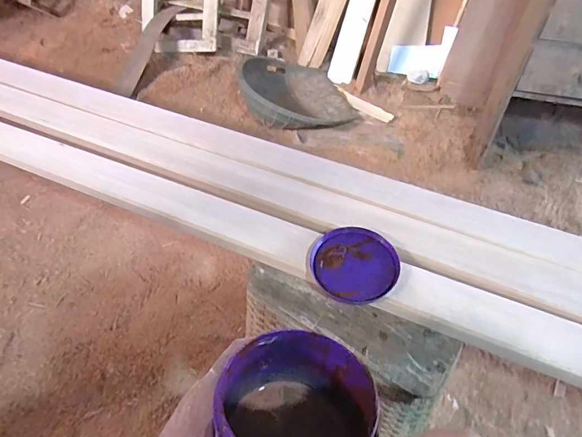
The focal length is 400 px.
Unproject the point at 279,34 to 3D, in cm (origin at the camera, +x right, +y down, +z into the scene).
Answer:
(-5.3, -84.4, 181.2)

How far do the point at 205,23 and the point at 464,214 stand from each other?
5.032ft

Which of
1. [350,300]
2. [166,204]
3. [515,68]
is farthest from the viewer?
[515,68]

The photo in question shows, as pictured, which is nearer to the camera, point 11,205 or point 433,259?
point 433,259

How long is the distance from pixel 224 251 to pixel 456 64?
1101mm

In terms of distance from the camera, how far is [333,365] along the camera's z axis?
1.047ft

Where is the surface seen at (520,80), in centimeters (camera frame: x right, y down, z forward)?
(63.9, -38.5, 110.7)

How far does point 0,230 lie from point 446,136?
146.4 cm

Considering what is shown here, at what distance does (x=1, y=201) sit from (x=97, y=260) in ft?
1.494

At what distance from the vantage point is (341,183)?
1.999 ft

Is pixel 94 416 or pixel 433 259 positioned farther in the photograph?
pixel 94 416

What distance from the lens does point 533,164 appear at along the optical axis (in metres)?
1.266

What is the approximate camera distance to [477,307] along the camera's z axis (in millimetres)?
477

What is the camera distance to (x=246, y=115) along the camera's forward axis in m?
1.502

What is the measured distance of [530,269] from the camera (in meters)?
0.496

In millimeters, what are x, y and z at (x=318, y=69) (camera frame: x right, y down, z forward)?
(113, -617, 1638)

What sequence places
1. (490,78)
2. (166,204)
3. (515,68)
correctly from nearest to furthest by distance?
1. (166,204)
2. (515,68)
3. (490,78)

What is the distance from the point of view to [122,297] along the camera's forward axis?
3.426 feet

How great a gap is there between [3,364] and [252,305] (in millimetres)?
763

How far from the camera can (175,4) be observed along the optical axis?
1.886 meters

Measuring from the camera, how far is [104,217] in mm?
1225

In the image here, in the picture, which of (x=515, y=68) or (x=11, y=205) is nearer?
(x=515, y=68)

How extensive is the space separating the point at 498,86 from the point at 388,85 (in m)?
0.427
